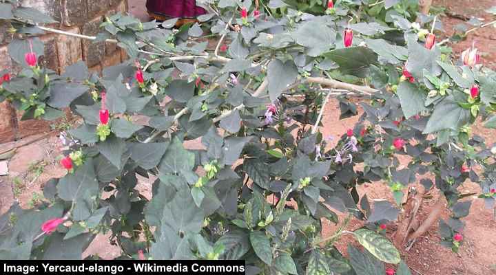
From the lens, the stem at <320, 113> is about 1.53 m away.
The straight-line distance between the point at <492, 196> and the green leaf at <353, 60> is 0.61 m.
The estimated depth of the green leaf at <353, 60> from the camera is 1.23 m.
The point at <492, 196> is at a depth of 1.63 m.
